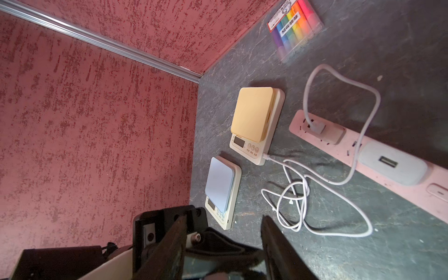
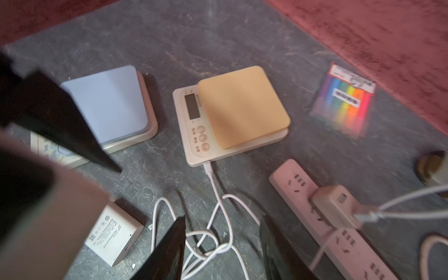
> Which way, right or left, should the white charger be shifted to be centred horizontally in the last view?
Right.
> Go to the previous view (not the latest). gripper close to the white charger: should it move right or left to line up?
Right.
